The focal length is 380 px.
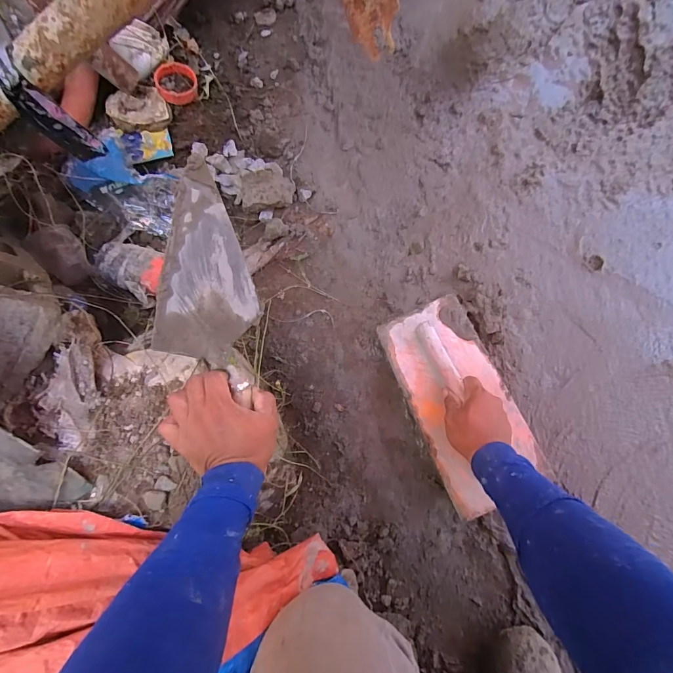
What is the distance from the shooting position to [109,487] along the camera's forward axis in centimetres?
43.8

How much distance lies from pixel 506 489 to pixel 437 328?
0.280m

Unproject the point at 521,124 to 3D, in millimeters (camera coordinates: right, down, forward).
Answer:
(350, -401, 713)

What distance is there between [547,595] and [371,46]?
0.524 meters

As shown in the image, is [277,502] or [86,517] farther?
[277,502]

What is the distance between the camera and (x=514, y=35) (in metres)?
0.754

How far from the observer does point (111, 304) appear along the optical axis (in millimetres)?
664

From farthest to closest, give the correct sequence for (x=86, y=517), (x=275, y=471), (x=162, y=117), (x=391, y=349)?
1. (x=162, y=117)
2. (x=391, y=349)
3. (x=275, y=471)
4. (x=86, y=517)

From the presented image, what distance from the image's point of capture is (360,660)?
1.286ft

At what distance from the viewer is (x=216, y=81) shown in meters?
0.738

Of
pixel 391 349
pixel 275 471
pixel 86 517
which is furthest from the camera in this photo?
pixel 391 349

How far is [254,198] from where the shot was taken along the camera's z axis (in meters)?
0.687

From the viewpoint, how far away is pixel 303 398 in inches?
26.88

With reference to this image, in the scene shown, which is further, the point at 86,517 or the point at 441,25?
the point at 441,25

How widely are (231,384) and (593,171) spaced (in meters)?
0.723

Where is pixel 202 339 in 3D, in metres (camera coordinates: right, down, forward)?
(-0.167, 0.004, 0.472)

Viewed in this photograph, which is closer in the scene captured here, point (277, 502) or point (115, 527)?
point (115, 527)

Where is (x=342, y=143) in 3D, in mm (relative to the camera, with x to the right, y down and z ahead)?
(12, -376, 739)

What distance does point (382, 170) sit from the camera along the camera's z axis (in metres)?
0.722

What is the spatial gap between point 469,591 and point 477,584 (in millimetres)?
19

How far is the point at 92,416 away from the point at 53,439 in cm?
4.5

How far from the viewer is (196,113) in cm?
73.6

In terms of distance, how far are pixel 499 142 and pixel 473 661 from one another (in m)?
0.883
